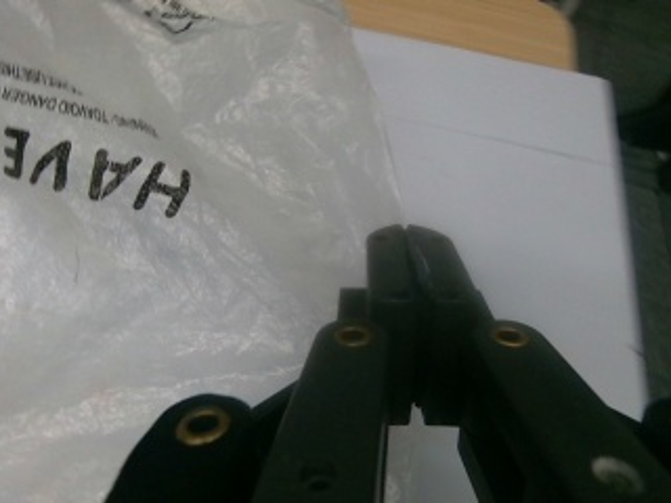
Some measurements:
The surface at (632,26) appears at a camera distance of 134 centimeters.
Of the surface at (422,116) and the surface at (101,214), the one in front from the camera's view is the surface at (101,214).
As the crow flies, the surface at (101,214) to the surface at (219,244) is 3 centimeters.
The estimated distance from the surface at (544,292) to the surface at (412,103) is 9 centimeters.
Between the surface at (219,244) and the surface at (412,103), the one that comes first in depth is the surface at (219,244).
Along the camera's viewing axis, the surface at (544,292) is 14 centimeters out.
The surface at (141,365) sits 11 centimeters from the camera.
